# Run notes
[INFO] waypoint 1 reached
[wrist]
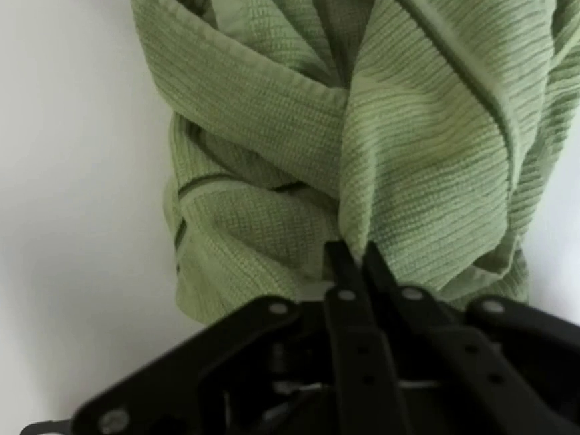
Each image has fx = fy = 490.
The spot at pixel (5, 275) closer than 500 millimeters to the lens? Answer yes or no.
Yes.
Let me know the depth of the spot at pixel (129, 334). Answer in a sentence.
The spot at pixel (129, 334) is at a depth of 303 millimeters.
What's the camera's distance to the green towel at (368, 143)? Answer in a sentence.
Seen from the camera, the green towel at (368, 143) lies at a depth of 168 millimeters.
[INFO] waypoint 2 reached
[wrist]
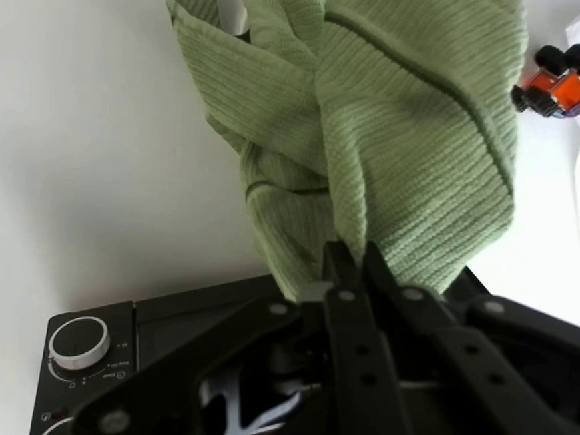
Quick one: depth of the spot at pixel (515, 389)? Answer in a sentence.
Looking through the camera, the spot at pixel (515, 389) is about 88 millimeters away.
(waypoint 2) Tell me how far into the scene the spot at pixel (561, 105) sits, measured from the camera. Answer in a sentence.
Measured from the camera, the spot at pixel (561, 105) is 398 millimeters away.
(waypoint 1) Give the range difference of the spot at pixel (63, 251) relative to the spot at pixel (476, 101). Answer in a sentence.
The range offset of the spot at pixel (63, 251) beyond the spot at pixel (476, 101) is 111 millimeters.
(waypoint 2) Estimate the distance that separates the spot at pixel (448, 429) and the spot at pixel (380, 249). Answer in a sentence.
The distance of the spot at pixel (448, 429) from the spot at pixel (380, 249) is about 80 millimeters.
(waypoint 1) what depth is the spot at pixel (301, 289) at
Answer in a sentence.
Looking through the camera, the spot at pixel (301, 289) is about 179 millimeters away.
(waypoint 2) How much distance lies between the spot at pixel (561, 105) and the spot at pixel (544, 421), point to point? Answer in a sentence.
Going straight from the spot at pixel (561, 105) to the spot at pixel (544, 421) covers 384 millimeters.
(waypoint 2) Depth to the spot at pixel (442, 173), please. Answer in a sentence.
Looking through the camera, the spot at pixel (442, 173) is about 165 millimeters away.
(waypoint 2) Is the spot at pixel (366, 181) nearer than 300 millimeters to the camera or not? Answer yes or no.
Yes.
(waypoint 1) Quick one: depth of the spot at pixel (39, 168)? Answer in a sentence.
Seen from the camera, the spot at pixel (39, 168) lies at a depth of 266 millimeters.
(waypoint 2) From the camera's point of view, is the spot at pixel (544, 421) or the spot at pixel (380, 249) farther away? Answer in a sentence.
Between the spot at pixel (544, 421) and the spot at pixel (380, 249), the one that lies farther from the camera is the spot at pixel (380, 249).
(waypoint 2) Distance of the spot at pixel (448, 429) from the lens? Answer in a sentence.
Looking through the camera, the spot at pixel (448, 429) is about 87 millimeters away.
